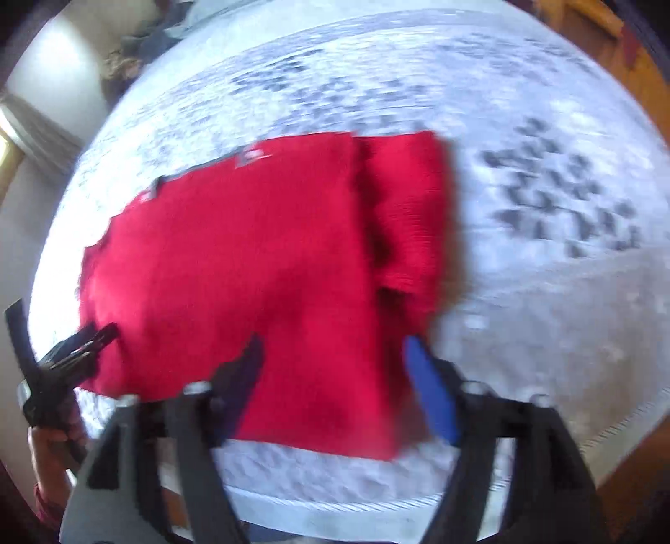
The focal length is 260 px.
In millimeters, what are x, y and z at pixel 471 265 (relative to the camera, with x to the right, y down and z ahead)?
(94, -7, 161)

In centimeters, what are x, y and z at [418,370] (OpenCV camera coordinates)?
(3.4, 3.9, 9.6)

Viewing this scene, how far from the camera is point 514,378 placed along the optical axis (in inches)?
5.23

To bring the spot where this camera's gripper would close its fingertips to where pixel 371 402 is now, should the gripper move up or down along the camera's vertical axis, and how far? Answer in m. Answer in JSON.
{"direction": "down", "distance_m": 0.039}

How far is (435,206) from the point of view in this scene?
0.525 ft

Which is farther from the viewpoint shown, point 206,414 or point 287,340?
point 287,340

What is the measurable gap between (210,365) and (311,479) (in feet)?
0.395

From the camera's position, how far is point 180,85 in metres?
0.448

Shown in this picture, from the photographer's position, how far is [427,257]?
0.463ft

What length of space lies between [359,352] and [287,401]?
0.202ft

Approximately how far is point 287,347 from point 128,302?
8.56 inches

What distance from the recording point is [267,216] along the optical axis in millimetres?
217

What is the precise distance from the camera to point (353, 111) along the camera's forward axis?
0.248 m

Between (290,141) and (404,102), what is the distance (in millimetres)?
133

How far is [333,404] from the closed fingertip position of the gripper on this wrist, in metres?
0.048

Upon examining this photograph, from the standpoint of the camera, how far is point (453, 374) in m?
0.081

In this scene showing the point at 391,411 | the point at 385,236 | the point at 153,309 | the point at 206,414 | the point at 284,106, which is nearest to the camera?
the point at 206,414

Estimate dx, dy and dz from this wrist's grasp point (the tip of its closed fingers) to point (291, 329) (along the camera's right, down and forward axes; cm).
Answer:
(-3.2, 0.1, 4.0)

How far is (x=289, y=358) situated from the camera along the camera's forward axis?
16.5 centimetres

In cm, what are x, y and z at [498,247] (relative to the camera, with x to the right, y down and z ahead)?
(11.8, -2.0, 15.9)

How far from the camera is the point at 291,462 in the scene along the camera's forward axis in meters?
0.152

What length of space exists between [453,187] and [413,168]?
1.45 inches

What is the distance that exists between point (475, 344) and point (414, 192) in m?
0.111

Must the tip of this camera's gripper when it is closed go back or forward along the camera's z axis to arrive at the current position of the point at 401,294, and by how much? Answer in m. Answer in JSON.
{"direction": "forward", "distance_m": 0.032}

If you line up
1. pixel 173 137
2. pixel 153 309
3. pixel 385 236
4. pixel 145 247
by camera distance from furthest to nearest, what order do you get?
pixel 173 137 > pixel 145 247 > pixel 153 309 > pixel 385 236

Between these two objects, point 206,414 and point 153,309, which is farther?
point 153,309

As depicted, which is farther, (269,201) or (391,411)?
(269,201)
